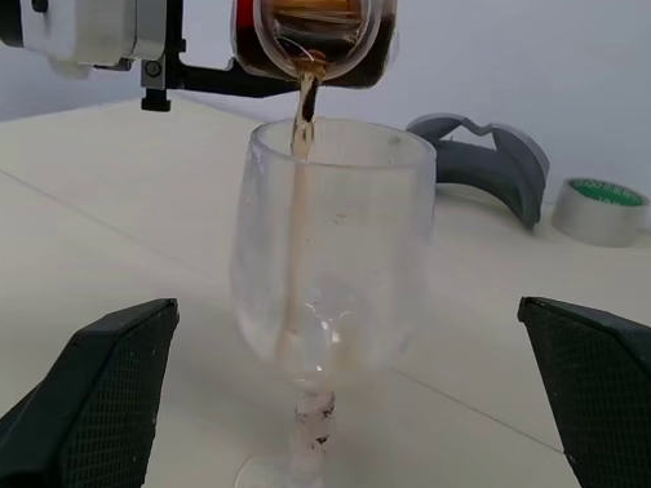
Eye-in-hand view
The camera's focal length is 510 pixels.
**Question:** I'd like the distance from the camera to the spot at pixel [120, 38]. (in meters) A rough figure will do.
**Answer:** Depth: 0.16 meters.

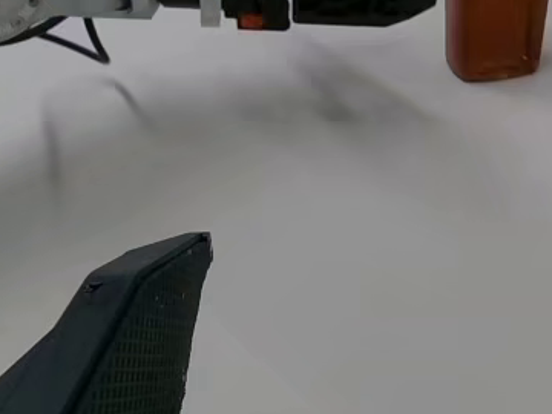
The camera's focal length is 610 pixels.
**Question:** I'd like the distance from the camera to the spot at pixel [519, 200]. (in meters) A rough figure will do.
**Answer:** Depth: 0.26 meters.

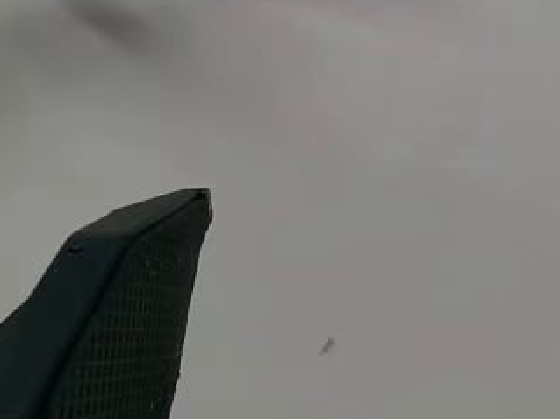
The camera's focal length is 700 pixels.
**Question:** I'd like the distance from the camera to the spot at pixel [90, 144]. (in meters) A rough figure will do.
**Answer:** Depth: 0.29 meters.

